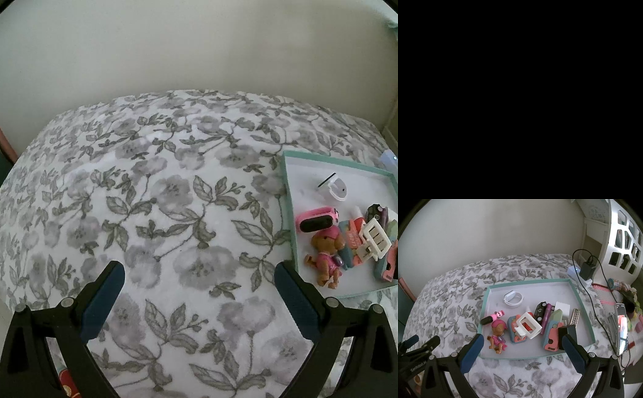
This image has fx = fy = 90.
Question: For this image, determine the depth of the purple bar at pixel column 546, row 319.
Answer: approx. 22.0 cm

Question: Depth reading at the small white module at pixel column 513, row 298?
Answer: approx. 30.2 cm

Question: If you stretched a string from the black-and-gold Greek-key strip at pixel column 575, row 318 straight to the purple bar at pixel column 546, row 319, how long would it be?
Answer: approx. 9.0 cm

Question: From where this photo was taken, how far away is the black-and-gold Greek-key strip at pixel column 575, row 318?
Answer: approx. 22.7 cm

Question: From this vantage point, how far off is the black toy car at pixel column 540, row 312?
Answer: approx. 23.0 cm

